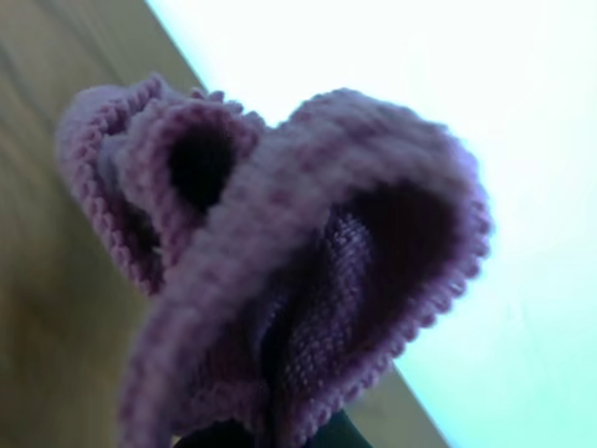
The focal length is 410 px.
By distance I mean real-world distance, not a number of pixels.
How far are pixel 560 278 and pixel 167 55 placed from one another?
424 mm

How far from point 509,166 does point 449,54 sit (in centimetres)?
11.6

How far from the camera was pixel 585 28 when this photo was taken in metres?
0.296

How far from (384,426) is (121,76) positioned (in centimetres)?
46.0

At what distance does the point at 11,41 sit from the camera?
205mm

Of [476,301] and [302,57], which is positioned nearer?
[302,57]

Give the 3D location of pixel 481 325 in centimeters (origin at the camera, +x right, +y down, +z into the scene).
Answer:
(21.2, 11.8, 48.1)

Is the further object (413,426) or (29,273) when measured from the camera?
(413,426)

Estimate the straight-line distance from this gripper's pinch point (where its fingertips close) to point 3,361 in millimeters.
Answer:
163

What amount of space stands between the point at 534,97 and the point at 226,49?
0.243 m

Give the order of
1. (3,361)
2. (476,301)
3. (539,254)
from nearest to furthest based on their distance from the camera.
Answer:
1. (3,361)
2. (539,254)
3. (476,301)

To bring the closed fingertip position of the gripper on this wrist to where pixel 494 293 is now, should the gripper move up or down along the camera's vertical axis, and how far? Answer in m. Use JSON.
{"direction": "down", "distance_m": 0.041}

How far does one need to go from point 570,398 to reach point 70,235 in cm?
59.7

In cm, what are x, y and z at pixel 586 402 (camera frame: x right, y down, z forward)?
(35.6, 22.2, 52.1)

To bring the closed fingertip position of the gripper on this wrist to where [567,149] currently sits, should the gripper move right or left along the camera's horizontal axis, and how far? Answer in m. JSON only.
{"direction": "right", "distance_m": 0.229}

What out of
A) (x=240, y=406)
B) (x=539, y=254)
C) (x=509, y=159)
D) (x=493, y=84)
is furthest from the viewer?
(x=539, y=254)

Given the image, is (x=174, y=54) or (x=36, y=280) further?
(x=174, y=54)

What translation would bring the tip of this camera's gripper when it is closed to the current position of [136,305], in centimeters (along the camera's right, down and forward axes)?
(-9.3, 1.7, 14.8)

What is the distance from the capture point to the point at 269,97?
332 millimetres

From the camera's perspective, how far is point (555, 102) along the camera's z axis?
325 millimetres

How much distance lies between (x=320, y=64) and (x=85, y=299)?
0.232 metres

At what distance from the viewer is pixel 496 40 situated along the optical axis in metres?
0.303

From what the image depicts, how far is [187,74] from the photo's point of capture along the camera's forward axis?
0.307 m

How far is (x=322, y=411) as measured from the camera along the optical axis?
6.4cm

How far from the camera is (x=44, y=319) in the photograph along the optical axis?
199 mm

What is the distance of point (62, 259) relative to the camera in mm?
211

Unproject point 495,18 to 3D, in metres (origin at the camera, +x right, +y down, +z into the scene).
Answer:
(0.140, -0.146, 0.294)
